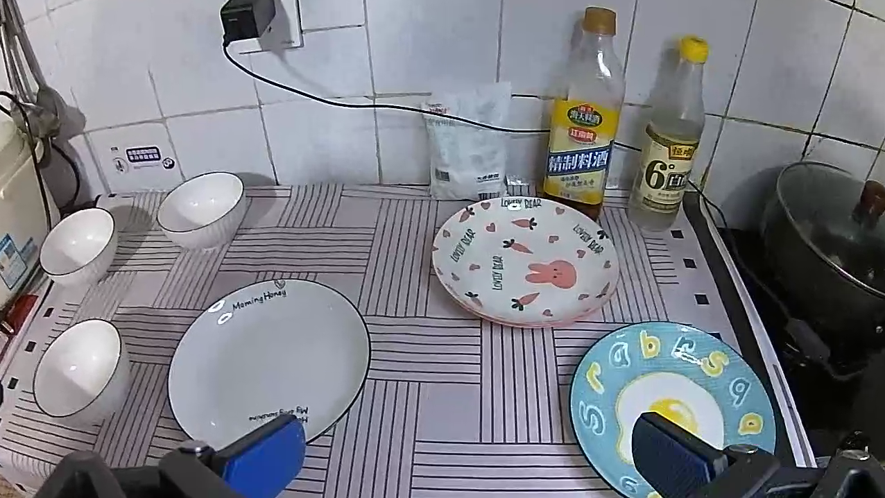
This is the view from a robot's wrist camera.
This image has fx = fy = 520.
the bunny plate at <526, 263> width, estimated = 20.1cm
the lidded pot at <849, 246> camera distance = 51.3cm
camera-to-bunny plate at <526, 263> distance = 56.4cm
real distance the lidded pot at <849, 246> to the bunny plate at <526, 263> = 41.6cm
